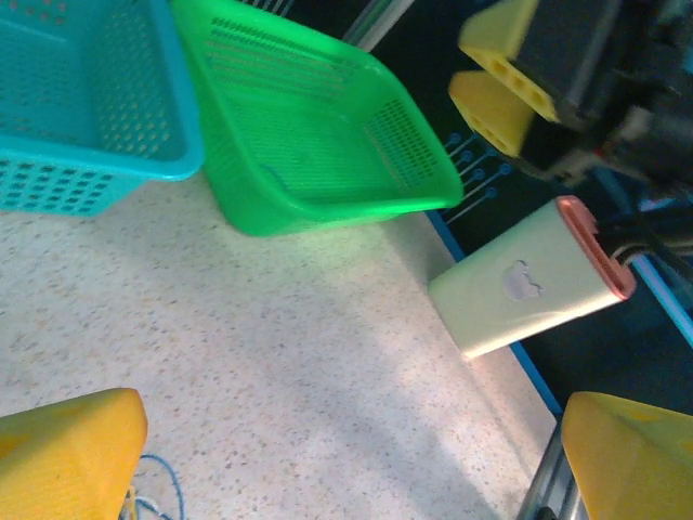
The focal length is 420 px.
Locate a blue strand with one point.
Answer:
[179, 490]

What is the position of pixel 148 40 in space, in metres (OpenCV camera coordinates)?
(-0.156, -0.172, 0.329)

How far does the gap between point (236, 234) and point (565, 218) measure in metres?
0.346

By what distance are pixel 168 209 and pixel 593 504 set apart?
1.211 feet

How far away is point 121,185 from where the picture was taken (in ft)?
0.920

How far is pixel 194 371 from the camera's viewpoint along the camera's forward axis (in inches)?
12.45

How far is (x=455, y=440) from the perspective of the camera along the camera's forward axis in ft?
1.525

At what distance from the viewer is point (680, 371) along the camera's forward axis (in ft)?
1.889

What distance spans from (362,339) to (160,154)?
26.8 centimetres

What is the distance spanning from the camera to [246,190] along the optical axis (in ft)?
1.178

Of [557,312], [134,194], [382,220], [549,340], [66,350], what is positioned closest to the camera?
[66,350]

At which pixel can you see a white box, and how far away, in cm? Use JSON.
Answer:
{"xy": [531, 287], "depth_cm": 48.5}

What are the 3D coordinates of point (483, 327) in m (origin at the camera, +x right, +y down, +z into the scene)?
(0.173, 0.086, 0.532)

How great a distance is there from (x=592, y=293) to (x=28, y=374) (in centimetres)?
49.3

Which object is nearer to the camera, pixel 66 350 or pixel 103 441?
pixel 103 441

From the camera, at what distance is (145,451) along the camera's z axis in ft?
0.883

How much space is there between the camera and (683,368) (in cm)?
57.3

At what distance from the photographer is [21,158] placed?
20.7 centimetres

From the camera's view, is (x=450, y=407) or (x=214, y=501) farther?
(x=450, y=407)
